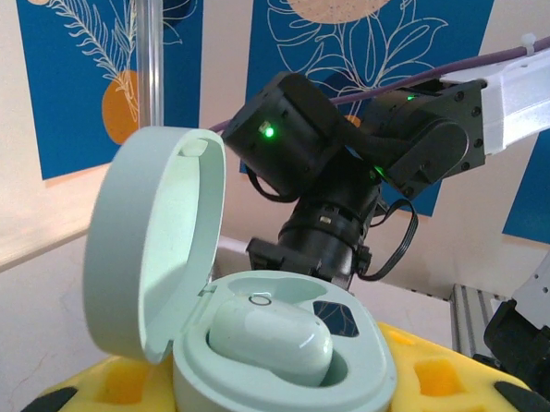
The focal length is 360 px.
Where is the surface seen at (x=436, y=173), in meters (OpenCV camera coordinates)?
(0.104, -0.021, 0.233)

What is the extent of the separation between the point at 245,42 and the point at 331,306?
0.740 m

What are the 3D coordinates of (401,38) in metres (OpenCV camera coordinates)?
(0.220, -0.292, 0.629)

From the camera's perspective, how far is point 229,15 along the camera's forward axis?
0.732 metres

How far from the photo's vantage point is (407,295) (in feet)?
2.155

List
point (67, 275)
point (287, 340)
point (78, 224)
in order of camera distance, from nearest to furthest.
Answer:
point (287, 340)
point (67, 275)
point (78, 224)

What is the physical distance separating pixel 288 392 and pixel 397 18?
2.288 ft

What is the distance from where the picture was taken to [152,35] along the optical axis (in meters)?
0.784

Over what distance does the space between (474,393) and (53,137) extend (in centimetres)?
75.2

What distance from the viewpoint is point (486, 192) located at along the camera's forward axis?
647 mm

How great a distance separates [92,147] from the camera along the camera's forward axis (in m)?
0.742

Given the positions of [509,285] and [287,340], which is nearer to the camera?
[287,340]

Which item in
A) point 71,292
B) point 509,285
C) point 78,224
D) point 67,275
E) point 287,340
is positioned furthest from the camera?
point 78,224

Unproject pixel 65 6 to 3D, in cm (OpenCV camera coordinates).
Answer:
(-35.8, -33.9, 62.2)

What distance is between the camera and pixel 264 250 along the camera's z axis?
0.659ft

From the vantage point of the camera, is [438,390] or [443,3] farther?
[443,3]

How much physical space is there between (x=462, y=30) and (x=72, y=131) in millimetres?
715

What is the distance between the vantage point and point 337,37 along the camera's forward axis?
668 mm

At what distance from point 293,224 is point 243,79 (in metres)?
0.589

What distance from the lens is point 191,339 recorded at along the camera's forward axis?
71 mm

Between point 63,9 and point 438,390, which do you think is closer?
point 438,390

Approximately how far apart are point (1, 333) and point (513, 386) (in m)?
0.591

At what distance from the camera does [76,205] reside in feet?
2.417
